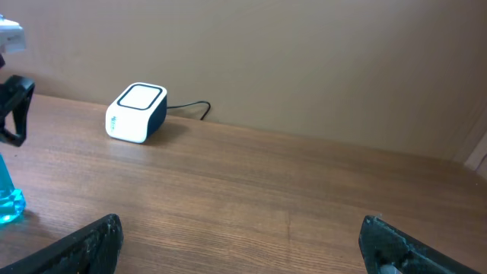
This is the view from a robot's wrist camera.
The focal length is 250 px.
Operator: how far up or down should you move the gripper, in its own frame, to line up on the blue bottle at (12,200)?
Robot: 4.5 in down
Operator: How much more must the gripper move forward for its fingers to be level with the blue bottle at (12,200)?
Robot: 6.1 in
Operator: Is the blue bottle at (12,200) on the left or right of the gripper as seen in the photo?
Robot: left
